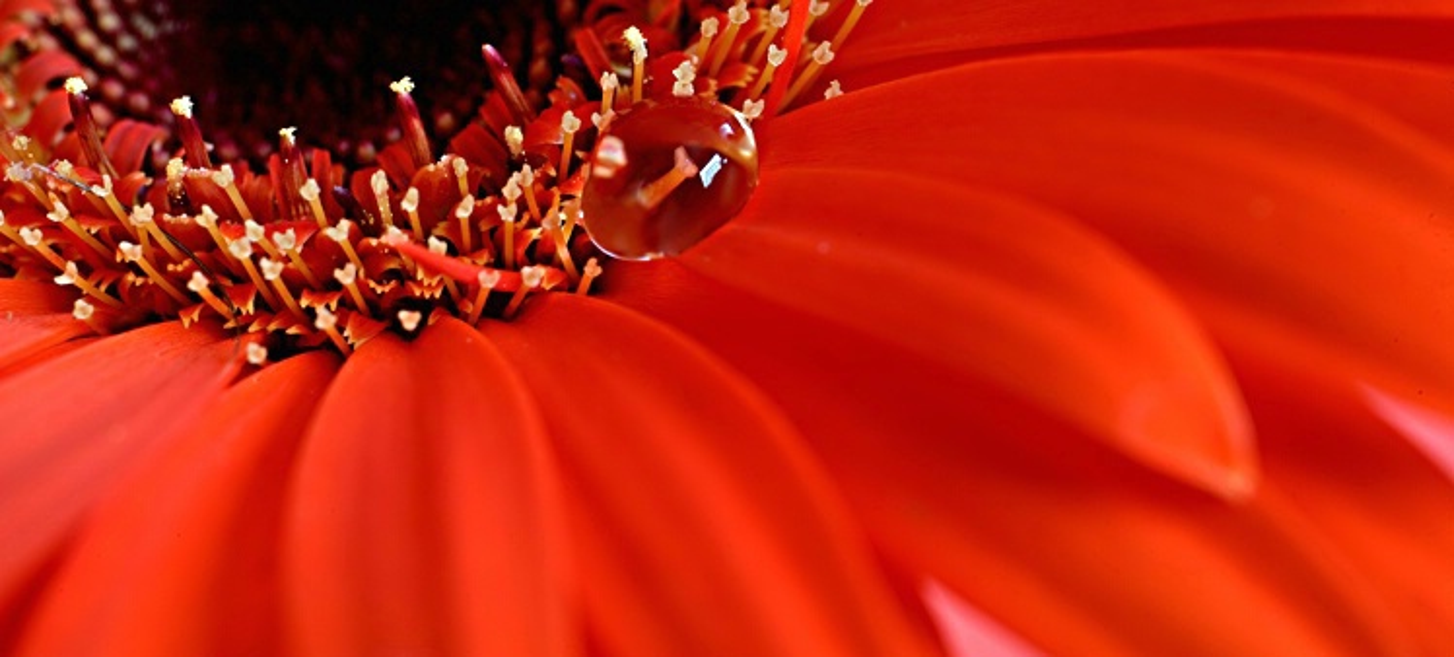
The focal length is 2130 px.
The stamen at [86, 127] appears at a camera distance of 60 mm.
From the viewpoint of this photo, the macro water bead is 48 mm away.
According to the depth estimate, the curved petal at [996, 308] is 46 mm from the camera.
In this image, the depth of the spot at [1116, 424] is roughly 44 mm.
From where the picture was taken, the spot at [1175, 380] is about 44 mm away.
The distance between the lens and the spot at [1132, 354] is 44 mm.
